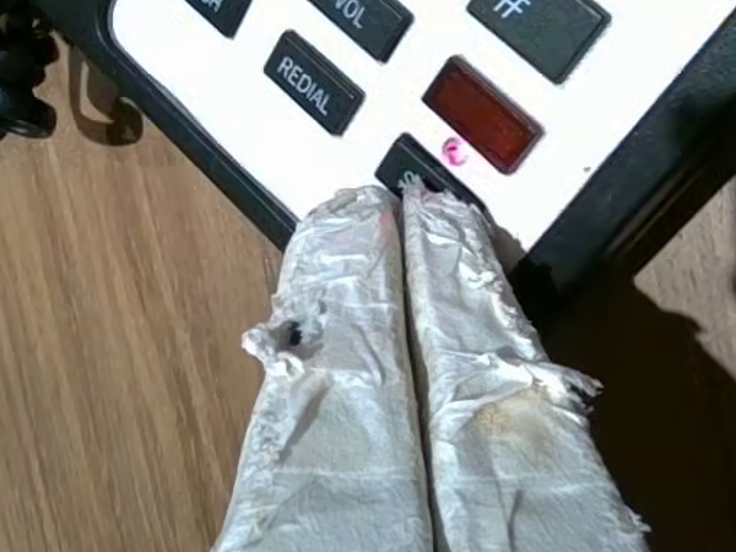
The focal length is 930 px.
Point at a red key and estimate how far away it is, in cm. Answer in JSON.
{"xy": [484, 113], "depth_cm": 11.4}
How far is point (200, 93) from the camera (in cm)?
13.8
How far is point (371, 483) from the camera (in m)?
0.082
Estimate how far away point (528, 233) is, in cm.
11.6
